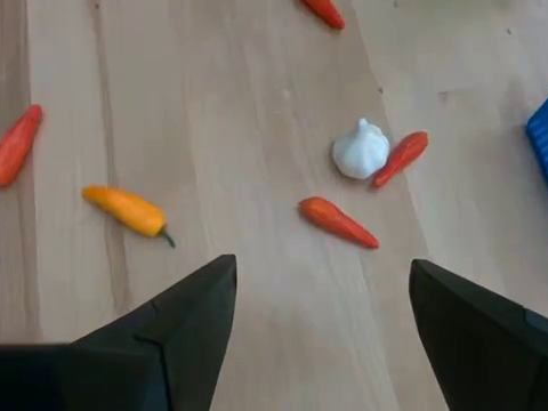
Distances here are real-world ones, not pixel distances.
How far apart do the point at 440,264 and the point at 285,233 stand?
0.341ft

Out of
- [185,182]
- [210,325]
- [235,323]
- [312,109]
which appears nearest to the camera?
[210,325]

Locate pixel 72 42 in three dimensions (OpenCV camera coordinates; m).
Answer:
(-0.135, -0.110, 0.254)

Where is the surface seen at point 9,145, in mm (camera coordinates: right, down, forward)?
(-153, -35, 220)

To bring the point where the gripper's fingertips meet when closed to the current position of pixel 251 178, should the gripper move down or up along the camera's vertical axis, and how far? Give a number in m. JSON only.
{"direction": "up", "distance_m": 0.036}

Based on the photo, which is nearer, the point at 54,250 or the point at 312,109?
the point at 54,250

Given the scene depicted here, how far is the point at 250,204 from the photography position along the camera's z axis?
0.774ft

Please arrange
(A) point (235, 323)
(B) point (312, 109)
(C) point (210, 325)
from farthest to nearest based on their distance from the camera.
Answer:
(B) point (312, 109)
(A) point (235, 323)
(C) point (210, 325)

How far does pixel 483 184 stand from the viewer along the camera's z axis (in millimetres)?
259

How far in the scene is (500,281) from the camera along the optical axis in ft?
0.787

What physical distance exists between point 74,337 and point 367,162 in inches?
7.65

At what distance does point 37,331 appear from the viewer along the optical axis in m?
0.203

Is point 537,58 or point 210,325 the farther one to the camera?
point 537,58

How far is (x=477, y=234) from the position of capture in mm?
247

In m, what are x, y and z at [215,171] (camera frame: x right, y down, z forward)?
(-0.037, -0.022, 0.240)

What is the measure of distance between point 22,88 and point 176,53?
0.099 meters

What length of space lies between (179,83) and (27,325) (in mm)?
170

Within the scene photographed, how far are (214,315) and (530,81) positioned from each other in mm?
329

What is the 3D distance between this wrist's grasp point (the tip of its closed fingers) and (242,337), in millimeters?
123

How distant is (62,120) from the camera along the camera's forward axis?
9.37 inches

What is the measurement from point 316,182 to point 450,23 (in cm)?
18.7

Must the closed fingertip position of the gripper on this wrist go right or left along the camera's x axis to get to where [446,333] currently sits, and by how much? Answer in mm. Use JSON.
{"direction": "right", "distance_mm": 24}

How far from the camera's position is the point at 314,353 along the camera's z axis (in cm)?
21.4

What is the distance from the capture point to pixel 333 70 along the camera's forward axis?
0.892 ft

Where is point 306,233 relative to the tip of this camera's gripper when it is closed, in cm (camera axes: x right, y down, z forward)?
(0.5, -0.1, 12.6)

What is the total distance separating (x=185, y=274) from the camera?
0.219 m

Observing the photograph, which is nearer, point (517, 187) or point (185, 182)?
point (185, 182)
